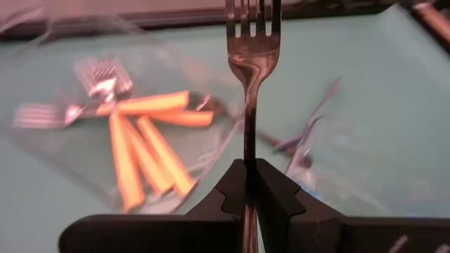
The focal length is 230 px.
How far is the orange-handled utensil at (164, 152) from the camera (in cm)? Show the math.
Actual size ≈ 10.8 cm
Edges: (142, 116), (188, 192)
Size in the image = √((188 - 142)² + (192 - 116)²) = 89 px
Distance from the camera = focal length × actual size / size in the image = 230 × 10.8 / 89 = 27.9 cm
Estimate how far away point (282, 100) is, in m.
0.363
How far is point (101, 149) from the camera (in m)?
0.275
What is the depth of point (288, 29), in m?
0.457
